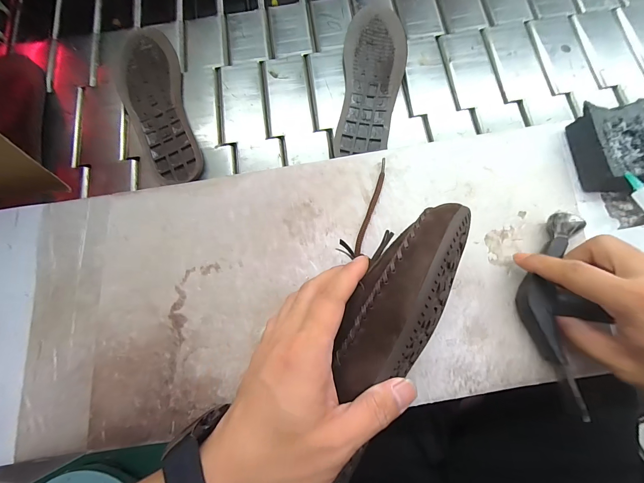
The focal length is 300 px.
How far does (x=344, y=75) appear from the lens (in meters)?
0.41

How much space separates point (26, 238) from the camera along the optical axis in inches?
12.44

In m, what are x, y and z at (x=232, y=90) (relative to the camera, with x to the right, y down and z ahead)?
(-0.123, -0.209, 0.412)

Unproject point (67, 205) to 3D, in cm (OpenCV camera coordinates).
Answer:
(-26.9, -3.8, 31.5)

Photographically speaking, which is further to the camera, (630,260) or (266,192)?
(266,192)

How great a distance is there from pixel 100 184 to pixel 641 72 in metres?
0.74

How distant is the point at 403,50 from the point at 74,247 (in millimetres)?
466

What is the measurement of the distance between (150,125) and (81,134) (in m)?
0.10

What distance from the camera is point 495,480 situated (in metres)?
0.37

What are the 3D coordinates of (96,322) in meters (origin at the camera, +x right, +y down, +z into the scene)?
(-0.218, 0.078, 0.288)

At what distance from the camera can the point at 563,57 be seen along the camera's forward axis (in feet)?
1.34

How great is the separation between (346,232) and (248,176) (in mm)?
122

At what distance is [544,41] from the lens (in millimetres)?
415

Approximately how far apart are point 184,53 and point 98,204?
0.27 meters

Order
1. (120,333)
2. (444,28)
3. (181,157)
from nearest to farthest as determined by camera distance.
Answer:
(120,333) < (181,157) < (444,28)

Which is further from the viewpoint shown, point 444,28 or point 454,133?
point 444,28

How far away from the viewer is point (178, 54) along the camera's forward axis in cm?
43.0

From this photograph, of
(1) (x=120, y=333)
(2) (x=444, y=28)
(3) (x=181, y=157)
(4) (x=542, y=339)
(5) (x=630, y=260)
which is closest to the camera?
(5) (x=630, y=260)

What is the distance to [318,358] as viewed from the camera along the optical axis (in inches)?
7.08

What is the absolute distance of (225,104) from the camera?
1.340 feet

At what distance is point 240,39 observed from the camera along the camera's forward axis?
43.5 centimetres

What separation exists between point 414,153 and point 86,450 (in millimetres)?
424

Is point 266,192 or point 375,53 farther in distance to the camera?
point 375,53
